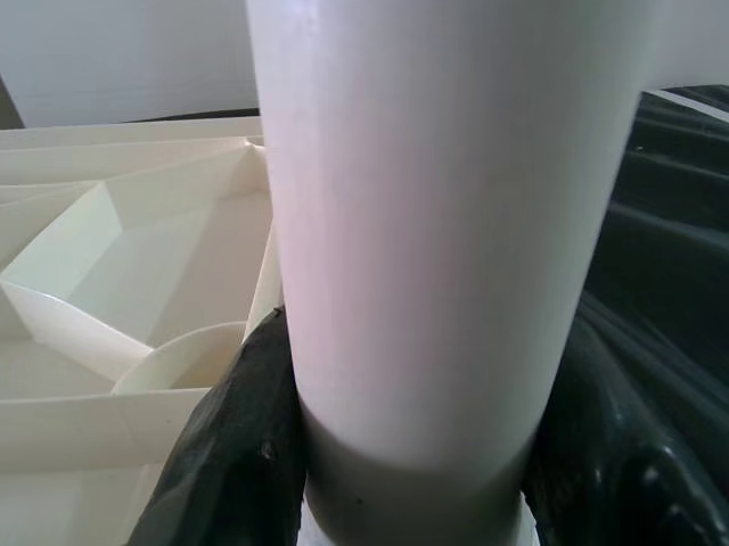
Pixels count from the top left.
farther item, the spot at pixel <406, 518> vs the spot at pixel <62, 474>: spot at pixel <62, 474>
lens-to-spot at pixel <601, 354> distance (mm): 63
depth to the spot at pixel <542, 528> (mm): 64
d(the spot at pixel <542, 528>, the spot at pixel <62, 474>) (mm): 170
